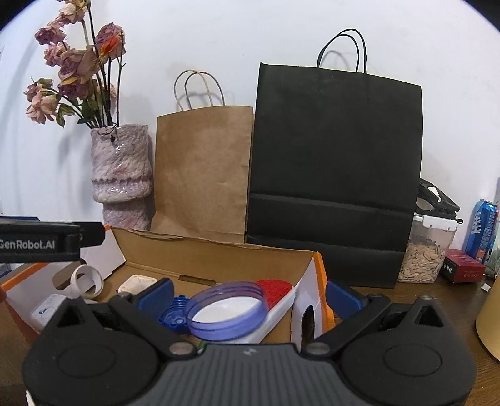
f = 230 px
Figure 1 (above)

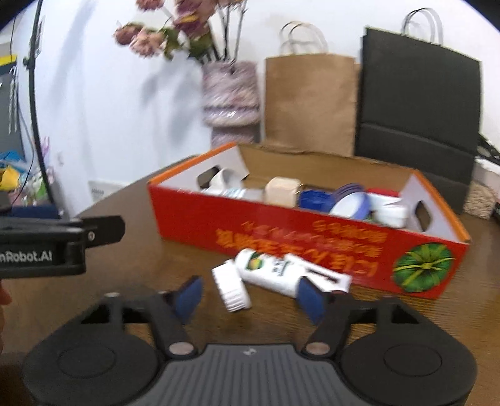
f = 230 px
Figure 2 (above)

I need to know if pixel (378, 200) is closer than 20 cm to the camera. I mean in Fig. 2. no
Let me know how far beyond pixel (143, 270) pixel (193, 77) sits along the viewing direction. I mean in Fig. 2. 31.9 cm
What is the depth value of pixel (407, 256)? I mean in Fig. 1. 31.7 cm
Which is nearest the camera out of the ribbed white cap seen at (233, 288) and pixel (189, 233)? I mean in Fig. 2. the ribbed white cap seen at (233, 288)
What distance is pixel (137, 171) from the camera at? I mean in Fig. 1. 39.4 cm
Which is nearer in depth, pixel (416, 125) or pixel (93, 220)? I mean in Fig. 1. pixel (416, 125)
